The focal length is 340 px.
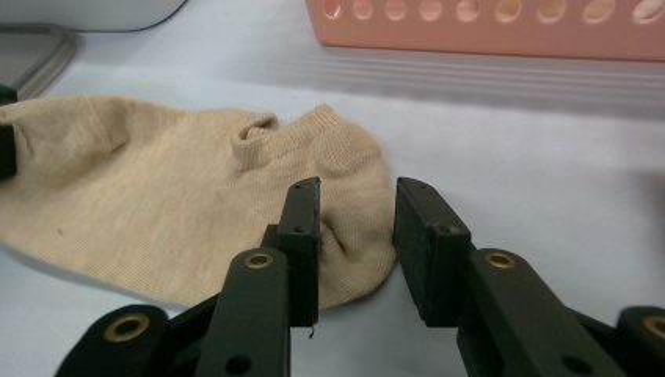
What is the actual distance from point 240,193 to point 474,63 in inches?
4.59

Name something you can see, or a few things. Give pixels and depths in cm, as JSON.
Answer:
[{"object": "sock", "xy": [179, 195], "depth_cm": 12.3}]

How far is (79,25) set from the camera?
231 millimetres

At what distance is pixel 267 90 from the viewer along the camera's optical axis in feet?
0.55

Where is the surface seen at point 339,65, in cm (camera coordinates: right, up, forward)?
(0.4, 6.1, 16.9)

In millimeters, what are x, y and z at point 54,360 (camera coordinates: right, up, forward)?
(-90, -56, 110)

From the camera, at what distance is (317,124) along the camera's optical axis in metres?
0.13

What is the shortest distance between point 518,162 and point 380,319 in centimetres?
7.4

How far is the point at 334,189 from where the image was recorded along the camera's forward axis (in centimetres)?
10.6

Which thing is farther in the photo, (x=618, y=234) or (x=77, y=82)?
(x=77, y=82)

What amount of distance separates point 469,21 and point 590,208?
0.09 meters

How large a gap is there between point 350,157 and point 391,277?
0.132 feet

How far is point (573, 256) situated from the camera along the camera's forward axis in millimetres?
100

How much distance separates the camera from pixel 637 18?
0.397ft

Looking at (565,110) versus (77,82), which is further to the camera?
(77,82)

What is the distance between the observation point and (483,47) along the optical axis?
0.488 ft

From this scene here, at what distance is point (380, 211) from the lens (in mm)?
98
